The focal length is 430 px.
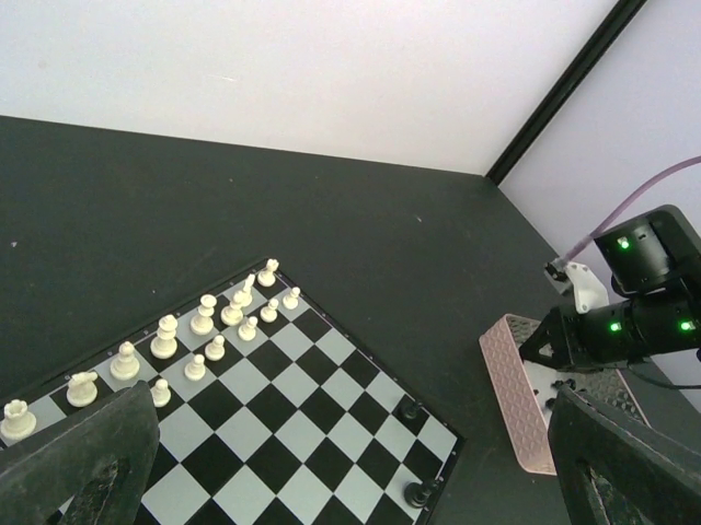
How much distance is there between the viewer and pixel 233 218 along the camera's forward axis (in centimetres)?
50.6

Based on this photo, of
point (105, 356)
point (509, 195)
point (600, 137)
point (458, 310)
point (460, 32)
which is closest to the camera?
point (105, 356)

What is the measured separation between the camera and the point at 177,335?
0.36 m

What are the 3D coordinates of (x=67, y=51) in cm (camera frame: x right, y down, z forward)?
(-31.2, -23.5, 46.6)

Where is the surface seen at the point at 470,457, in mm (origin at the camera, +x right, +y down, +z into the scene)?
(115, 187, 416)

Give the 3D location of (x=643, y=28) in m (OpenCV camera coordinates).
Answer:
(0.502, -0.409, 0.733)

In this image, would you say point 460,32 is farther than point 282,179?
Yes

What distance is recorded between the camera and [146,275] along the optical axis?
15.82 inches

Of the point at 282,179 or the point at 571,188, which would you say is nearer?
the point at 282,179

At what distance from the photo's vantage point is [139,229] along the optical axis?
43.7 cm

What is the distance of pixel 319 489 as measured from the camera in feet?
1.05

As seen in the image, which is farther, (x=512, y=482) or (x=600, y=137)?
(x=600, y=137)

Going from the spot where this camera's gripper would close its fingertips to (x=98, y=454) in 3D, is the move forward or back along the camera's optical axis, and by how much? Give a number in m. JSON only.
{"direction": "back", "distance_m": 0.021}

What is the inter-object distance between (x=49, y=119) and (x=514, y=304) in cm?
65.8

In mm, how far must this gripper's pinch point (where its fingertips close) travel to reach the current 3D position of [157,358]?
288

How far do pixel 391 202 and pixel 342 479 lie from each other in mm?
449

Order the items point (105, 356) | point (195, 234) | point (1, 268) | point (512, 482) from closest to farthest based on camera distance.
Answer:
point (105, 356) → point (1, 268) → point (512, 482) → point (195, 234)

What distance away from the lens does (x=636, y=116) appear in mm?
746

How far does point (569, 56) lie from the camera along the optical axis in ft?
2.60

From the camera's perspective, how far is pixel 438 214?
72.7 centimetres

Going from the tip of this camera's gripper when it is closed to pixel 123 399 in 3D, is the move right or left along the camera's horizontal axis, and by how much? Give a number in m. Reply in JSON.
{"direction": "left", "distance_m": 0.046}

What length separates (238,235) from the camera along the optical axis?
0.49 meters

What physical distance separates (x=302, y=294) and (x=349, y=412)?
13.3cm

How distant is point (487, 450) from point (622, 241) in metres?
0.24

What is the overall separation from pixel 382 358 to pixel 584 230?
0.58 metres

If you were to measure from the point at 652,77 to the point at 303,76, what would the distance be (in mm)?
595

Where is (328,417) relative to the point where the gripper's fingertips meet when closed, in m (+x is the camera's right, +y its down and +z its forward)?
(-0.021, 0.095, 0.268)
